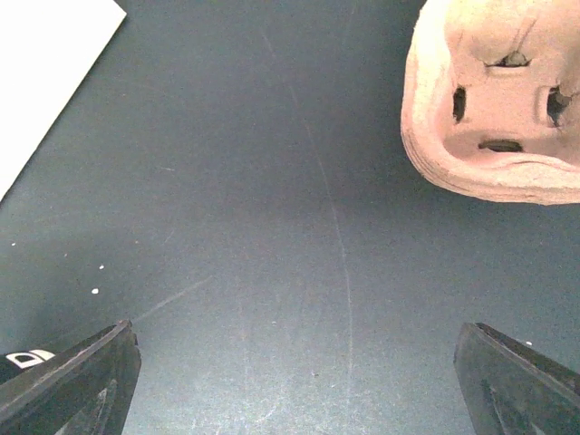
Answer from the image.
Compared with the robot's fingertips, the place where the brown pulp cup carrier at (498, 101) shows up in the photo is higher.
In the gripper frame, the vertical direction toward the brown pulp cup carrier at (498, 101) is up.
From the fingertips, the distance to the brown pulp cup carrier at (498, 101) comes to 0.176 m.
